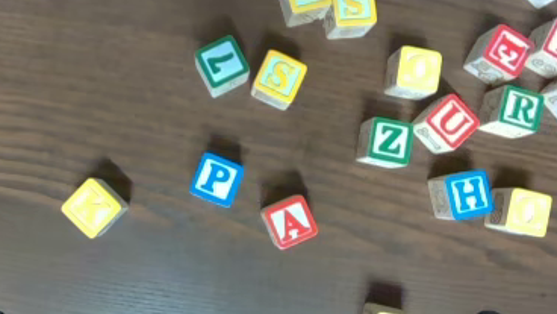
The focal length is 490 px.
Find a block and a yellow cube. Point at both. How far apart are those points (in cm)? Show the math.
Block: pixel (96, 205), depth ≈ 33.3 cm
Yellow cube: pixel (280, 76), depth ≈ 34.4 cm
Offset in the image plane ≈ 15.4 cm
Depth offset = 34.4 - 33.3 = 1.1 cm
Straight-line distance = √(offset in the image plane² + depth offset²) = √(15.4² + 1.1²) = 15.4 cm
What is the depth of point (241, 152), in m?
0.370
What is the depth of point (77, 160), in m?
0.365
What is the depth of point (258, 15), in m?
0.378
